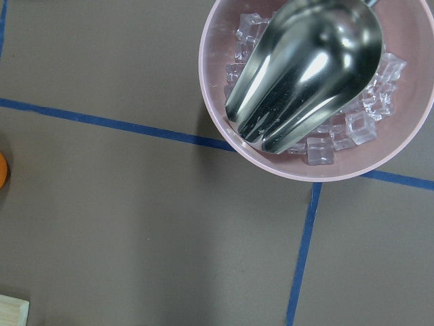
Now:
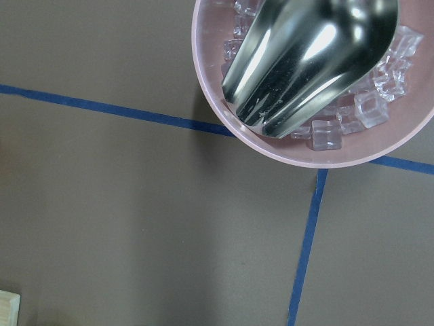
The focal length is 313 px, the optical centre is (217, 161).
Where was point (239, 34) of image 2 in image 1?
[240, 58]
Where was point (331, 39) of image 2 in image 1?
[323, 65]
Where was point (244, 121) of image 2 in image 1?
[245, 137]
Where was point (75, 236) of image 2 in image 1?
[83, 244]
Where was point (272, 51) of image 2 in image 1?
[271, 75]
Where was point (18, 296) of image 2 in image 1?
[27, 302]
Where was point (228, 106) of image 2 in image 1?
[231, 124]
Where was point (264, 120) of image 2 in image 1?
[264, 137]
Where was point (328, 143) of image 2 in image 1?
[322, 158]
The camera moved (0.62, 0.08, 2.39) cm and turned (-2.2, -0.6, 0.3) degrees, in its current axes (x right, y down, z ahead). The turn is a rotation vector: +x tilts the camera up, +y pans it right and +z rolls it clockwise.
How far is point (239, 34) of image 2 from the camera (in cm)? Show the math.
Same point in image 1: (240, 58)
Lens distortion: small
With the camera's turn undone = (240, 58) rotated by (2.2, 0.6, -0.3) degrees = (243, 44)
Disparity in y = 44 - 34 = 10 px
Pixels from centre = 44 - 161 = -117 px
Depth = (focal length * move down - pixels from centre * move ahead) / disparity = (313 * 0.08 - (-117) * 2.39) / 10 = (25.04 - (-279.63)) / 10 = 304.67 / 10 = 30.5 cm
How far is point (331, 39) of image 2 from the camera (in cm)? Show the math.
Same point in image 1: (323, 65)
Lens distortion: small
With the camera's turn undone = (323, 65) rotated by (2.2, 0.6, -0.3) degrees = (327, 51)
Disparity in y = 51 - 39 = 12 px
Pixels from centre = 51 - 161 = -110 px
Depth = (focal length * move down - pixels from centre * move ahead) / disparity = (313 * 0.08 - (-110) * 2.39) / 12 = (25.04 - (-262.9)) / 12 = 287.94 / 12 = 24.0 cm
